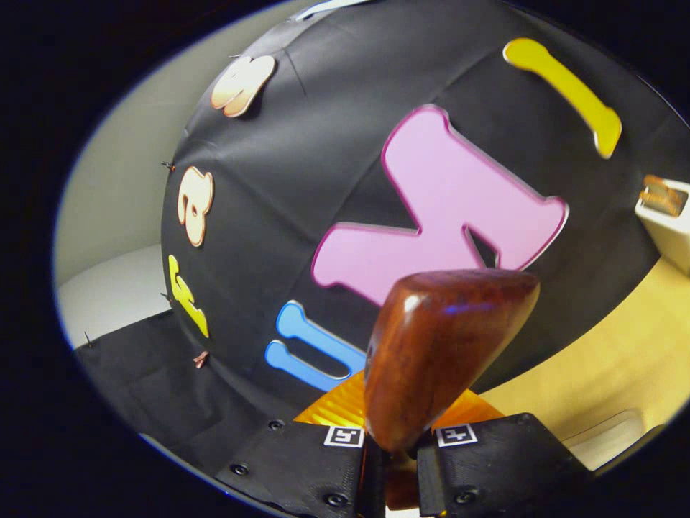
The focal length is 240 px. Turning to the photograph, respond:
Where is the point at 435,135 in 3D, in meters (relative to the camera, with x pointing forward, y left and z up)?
(0.258, -0.115, 0.196)

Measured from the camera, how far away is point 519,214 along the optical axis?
0.837 feet

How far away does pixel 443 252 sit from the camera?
317 mm

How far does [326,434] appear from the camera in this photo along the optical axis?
0.202 ft

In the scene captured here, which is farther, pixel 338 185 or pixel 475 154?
pixel 338 185

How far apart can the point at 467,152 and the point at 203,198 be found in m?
0.601

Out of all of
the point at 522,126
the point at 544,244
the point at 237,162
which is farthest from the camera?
the point at 237,162

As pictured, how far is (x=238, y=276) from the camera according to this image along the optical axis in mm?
494

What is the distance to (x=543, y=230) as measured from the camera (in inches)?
9.78

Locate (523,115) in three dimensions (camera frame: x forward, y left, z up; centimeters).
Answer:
(19.2, -23.9, 24.5)

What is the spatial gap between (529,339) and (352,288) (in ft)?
1.268

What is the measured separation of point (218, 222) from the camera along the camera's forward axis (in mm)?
498

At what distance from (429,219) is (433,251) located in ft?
0.178

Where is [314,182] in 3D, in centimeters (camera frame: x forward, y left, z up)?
(36.3, 5.5, 14.2)

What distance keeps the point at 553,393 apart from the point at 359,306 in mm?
537

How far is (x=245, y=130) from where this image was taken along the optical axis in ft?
1.372

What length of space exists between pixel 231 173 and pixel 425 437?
58.2 cm

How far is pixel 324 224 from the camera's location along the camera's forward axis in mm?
380

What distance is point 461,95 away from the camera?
0.218 meters

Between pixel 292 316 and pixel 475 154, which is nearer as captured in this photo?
pixel 475 154

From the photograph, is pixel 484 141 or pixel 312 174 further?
pixel 312 174

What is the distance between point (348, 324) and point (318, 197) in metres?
0.265

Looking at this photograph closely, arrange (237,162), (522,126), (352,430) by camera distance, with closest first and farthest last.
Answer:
(352,430), (522,126), (237,162)
